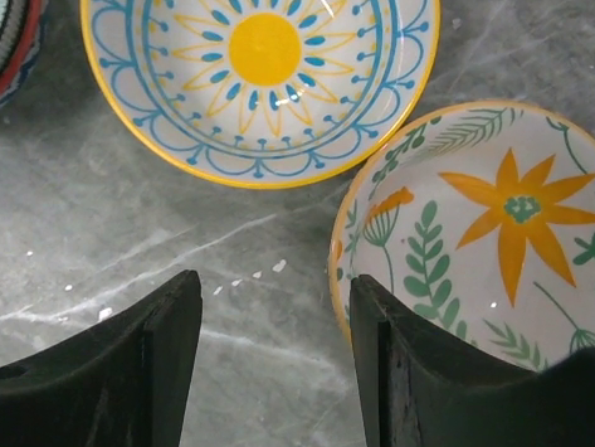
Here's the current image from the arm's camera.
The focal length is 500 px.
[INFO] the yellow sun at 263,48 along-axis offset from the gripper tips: 0.112 m
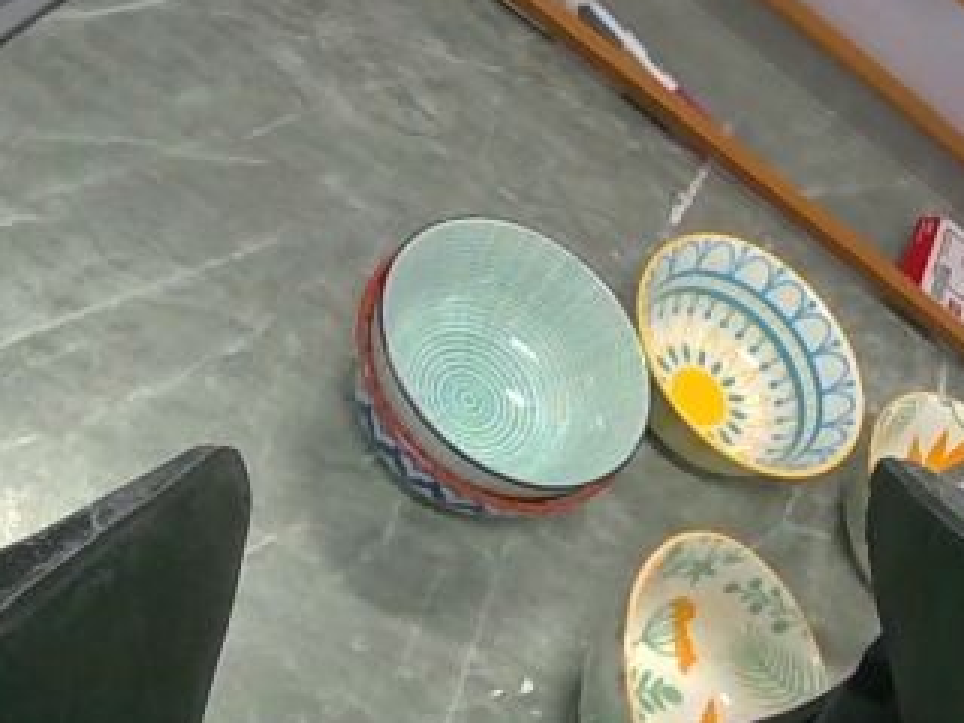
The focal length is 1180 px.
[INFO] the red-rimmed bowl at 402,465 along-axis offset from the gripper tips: 0.150 m
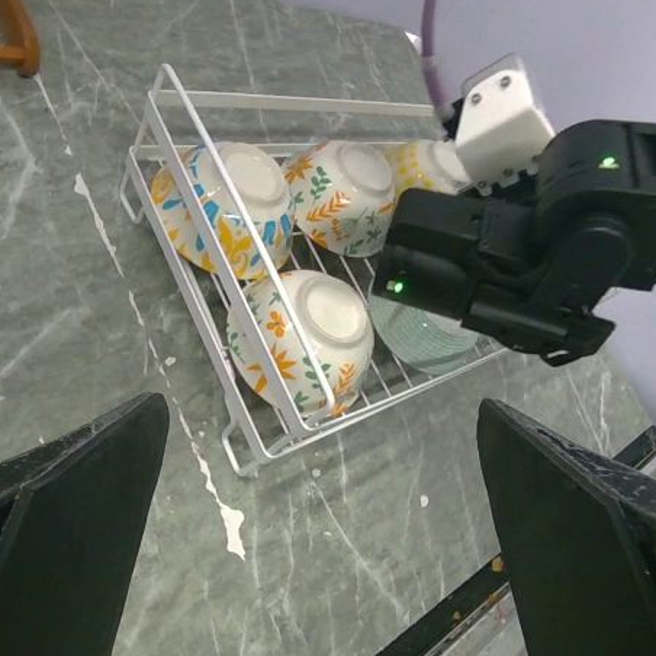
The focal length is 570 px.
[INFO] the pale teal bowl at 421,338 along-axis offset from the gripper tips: 0.218 m
